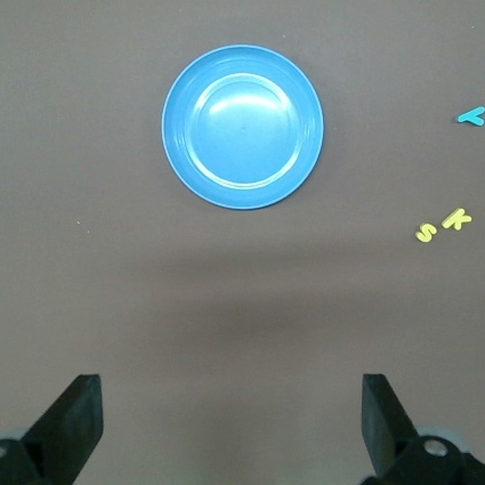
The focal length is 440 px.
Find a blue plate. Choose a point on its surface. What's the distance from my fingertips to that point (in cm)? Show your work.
Where the fingertips would meet: at (233, 384), depth ≈ 16.4 cm
Blue plate: at (241, 120), depth ≈ 55.6 cm
Forward = object depth − fingertip depth = 55.6 − 16.4 = 39.2 cm
Right of the fingertips ≈ -1.5 cm
Down from the fingertips ≈ -18.4 cm
Total distance = √(forward² + right² + down²) = √(39.2² + (-1.5)² + (-18.4)²) = 43.3 cm
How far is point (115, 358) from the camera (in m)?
0.614
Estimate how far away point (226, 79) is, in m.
0.549
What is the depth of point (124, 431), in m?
0.631
